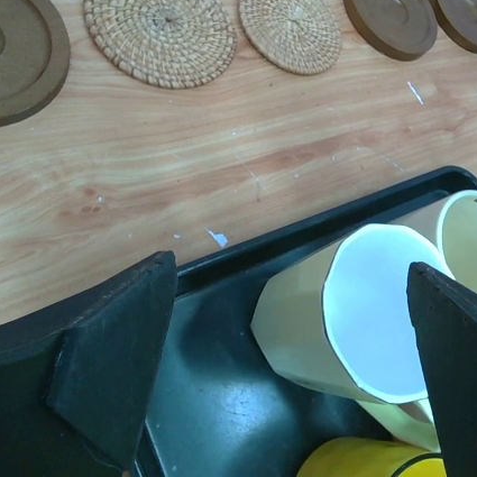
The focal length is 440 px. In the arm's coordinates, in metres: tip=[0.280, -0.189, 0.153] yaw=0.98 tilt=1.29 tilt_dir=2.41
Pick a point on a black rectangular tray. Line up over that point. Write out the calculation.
Black rectangular tray: at (226, 418)
Going straight down, the gripper lands at: (190, 317)
Gap right in the picture ≈ 0.028 m
Gap up in the picture ≈ -0.056 m
Picture right, in the arm's axes = (cos(yaw), sin(yaw)) = (cos(0.98), sin(0.98)) = (0.557, 0.830)
Picture up, in the arm's axes = (-sin(yaw), cos(yaw)) = (-0.830, 0.557)
Move = gap right * picture right + gap up * picture up = 0.028 * (0.557, 0.830) + (-0.056) * (-0.830, 0.557) = (0.062, -0.008) m
New position = tip + move = (0.280, -0.189) + (0.062, -0.008) = (0.342, -0.197) m
Length of the move = sqrt(0.062^2 + (-0.008)^2) = 0.063 m
Lined up to begin with (within 0.02 m)? 0.063 >= 0.02, so no
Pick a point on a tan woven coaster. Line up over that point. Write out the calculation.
Tan woven coaster: at (156, 21)
Going straight down, the gripper lands at: (190, 317)
Gap right in the picture ≈ -0.051 m
Gap up in the picture ≈ 0.200 m
Picture right, in the arm's axes = (cos(yaw), sin(yaw)) = (cos(0.98), sin(0.98)) = (0.557, 0.830)
Picture up, in the arm's axes = (-sin(yaw), cos(yaw)) = (-0.830, 0.557)
Move = gap right * picture right + gap up * picture up = -0.051 * (0.557, 0.830) + 0.200 * (-0.830, 0.557) = (-0.194, 0.069) m
New position = tip + move = (0.280, -0.189) + (-0.194, 0.069) = (0.086, -0.120) m
Length of the move = sqrt((-0.194)^2 + 0.069^2) = 0.206 m
Lined up to begin with (within 0.02 m)? 0.206 >= 0.02, so no
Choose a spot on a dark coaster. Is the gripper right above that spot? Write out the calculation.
Dark coaster: at (388, 8)
Going straight down, the gripper lands at: (190, 317)
Gap right in the picture ≈ 0.157 m
Gap up in the picture ≈ 0.311 m
Picture right, in the arm's axes = (cos(yaw), sin(yaw)) = (cos(0.98), sin(0.98)) = (0.557, 0.830)
Picture up, in the arm's axes = (-sin(yaw), cos(yaw)) = (-0.830, 0.557)
Move = gap right * picture right + gap up * picture up = 0.157 * (0.557, 0.830) + 0.311 * (-0.830, 0.557) = (-0.171, 0.304) m
New position = tip + move = (0.280, -0.189) + (-0.171, 0.304) = (0.109, 0.115) m
Length of the move = sqrt((-0.171)^2 + 0.304^2) = 0.349 m
Lined up (within 0.02 m)? 0.349 >= 0.02, so no
